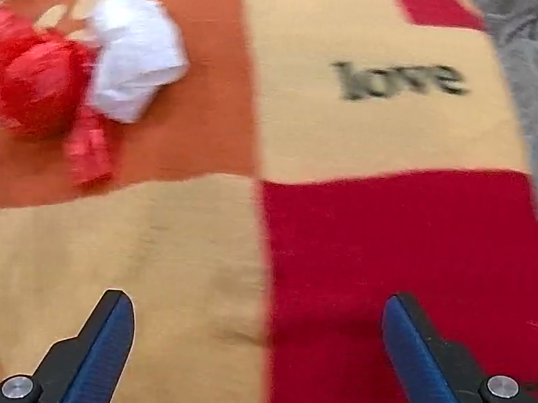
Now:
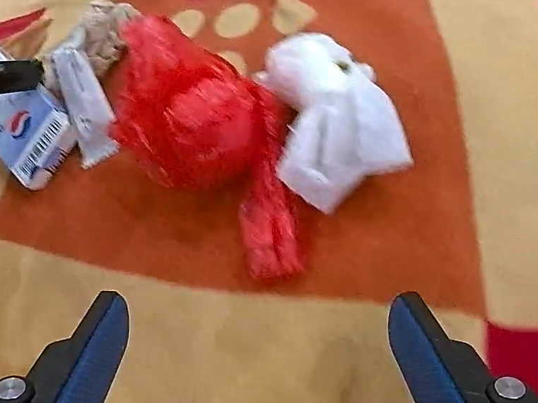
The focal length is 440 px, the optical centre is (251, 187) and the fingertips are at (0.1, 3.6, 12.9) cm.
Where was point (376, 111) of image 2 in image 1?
[150, 32]
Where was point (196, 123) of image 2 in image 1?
[21, 76]
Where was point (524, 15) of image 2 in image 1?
out of view
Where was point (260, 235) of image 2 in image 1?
[76, 151]
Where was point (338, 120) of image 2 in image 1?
[121, 47]
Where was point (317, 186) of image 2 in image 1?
[115, 102]
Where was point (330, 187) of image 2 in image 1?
[126, 101]
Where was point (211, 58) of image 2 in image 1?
[46, 30]
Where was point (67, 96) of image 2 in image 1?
out of view
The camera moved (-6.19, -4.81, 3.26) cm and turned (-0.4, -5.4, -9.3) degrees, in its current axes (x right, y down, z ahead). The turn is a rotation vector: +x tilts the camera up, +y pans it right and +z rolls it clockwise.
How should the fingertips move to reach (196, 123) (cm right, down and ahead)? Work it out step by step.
Same point in image 1: (21, 76)
Lens distortion: too large to triangulate
Estimated depth: about 16.7 cm
Right of the camera = (x - centre x) * depth / focal length = (196 - 251) * 16.7 / 440 = -2.1 cm
Down from the camera = (y - centre y) * depth / focal length = (123 - 187) * 16.7 / 440 = -2.4 cm
Offset = (right, down, depth) - fingertips = (-2.1, -2.4, 16.7) - (0.1, 3.6, 12.9) = (-2.2, -6.0, 3.8) cm
Between the fingers? no
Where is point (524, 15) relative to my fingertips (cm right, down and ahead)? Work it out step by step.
Same point in image 1: out of view, so can't triangulate
Estimated depth: about 21.3 cm
Right of the camera: about 16.5 cm
Down from the camera: about -10.4 cm
Offset = (right, down, depth) - fingertips = (16.5, -10.4, 21.3) - (0.1, 3.6, 12.9) = (16.4, -14.0, 8.4) cm
Between the fingers? no
